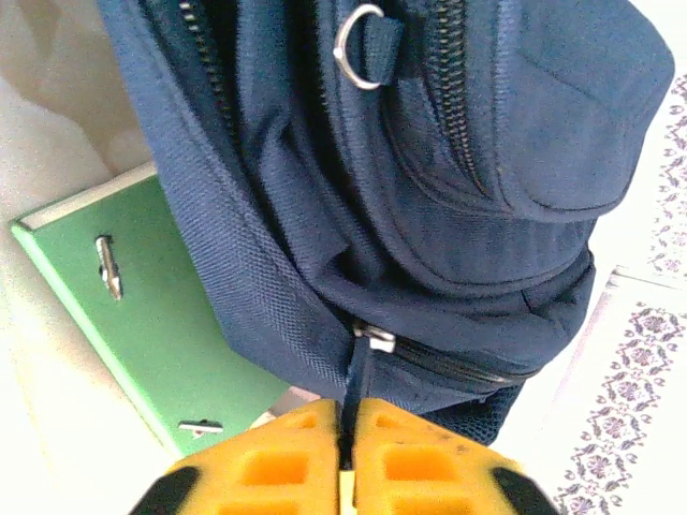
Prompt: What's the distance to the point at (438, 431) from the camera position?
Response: 2.9 in

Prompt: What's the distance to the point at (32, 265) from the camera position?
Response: 4.0 in

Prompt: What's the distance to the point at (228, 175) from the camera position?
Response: 3.2 in

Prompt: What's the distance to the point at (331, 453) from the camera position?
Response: 2.7 in

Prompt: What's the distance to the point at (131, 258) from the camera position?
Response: 4.0 in

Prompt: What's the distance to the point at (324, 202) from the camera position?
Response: 4.1 in

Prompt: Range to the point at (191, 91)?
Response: 2.9 in

